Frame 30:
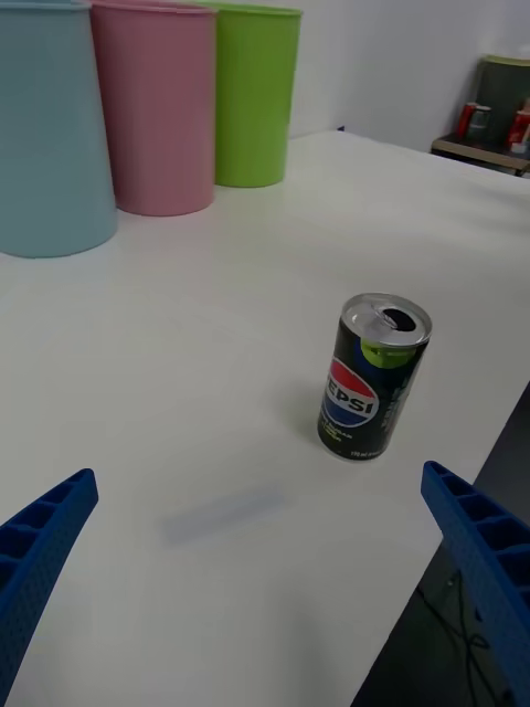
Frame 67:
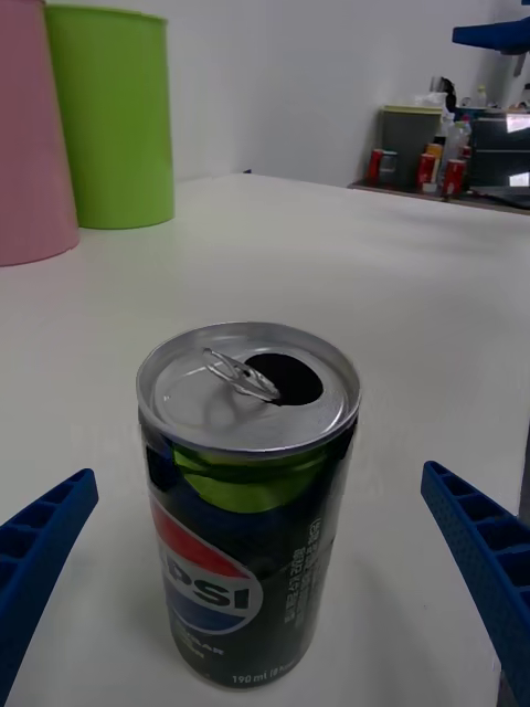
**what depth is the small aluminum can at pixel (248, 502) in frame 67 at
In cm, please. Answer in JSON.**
{"value_cm": 9}

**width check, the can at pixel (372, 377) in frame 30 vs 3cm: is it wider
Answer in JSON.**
{"value": true}

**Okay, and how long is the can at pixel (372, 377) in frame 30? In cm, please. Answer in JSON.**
{"value_cm": 11}

